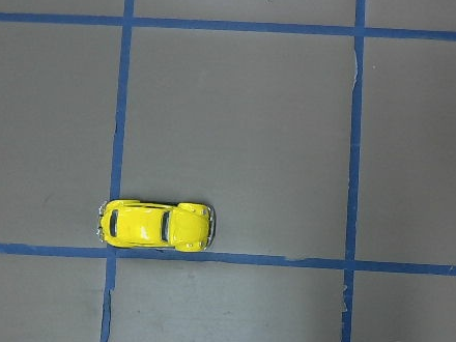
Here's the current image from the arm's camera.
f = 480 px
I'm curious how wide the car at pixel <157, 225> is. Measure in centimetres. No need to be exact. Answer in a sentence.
It measures about 4 cm.

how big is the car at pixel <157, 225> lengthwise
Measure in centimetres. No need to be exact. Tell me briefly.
11 cm or so.

